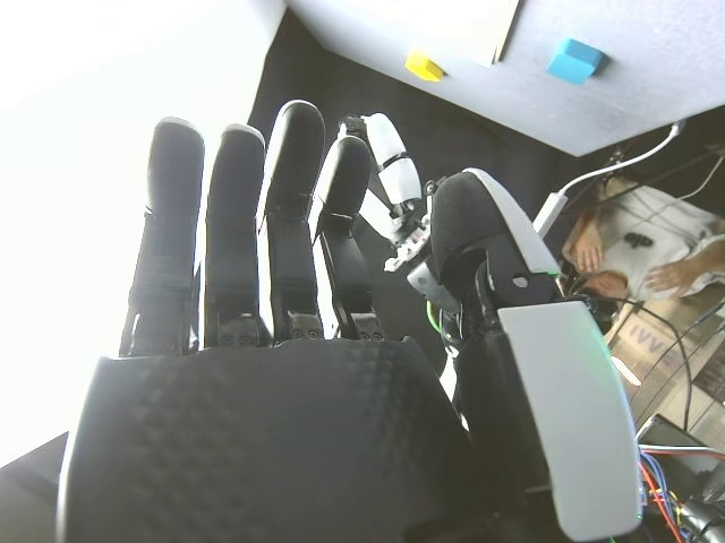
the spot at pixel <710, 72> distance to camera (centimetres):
30.8
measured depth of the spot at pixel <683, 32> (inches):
10.9
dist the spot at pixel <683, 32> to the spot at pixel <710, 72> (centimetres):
6.6
